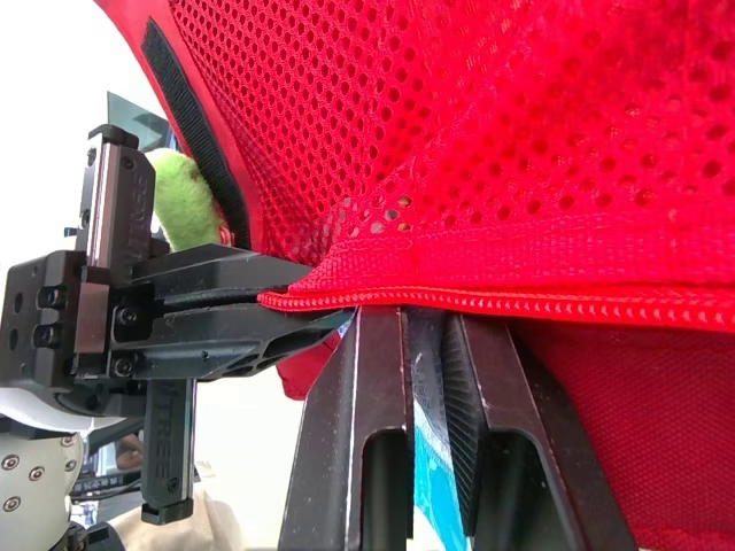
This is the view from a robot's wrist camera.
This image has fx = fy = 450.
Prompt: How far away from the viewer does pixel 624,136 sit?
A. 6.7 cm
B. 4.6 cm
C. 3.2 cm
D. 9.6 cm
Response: A.

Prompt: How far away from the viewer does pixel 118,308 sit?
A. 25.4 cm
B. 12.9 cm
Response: B.

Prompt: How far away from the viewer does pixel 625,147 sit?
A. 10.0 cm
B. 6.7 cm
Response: B.

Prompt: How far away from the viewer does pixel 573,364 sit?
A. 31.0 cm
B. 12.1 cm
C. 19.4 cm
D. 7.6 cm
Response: D.

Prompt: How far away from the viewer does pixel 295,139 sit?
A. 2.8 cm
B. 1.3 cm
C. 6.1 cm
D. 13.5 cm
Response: D.

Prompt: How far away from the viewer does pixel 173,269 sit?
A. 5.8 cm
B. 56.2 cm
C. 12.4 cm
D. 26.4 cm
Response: C.

